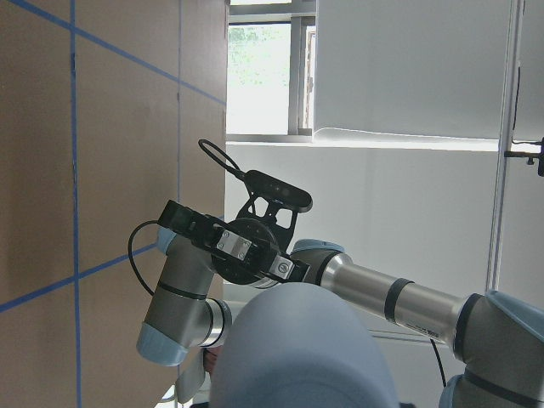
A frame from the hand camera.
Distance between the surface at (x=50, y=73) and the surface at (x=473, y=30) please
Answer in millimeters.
2389 mm
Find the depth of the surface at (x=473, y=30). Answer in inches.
89.0 in
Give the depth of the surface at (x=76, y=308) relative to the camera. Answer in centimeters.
66.5 cm
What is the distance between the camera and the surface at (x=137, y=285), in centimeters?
85.9 cm
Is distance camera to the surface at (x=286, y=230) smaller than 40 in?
yes
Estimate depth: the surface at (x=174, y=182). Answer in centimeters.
102.0 cm
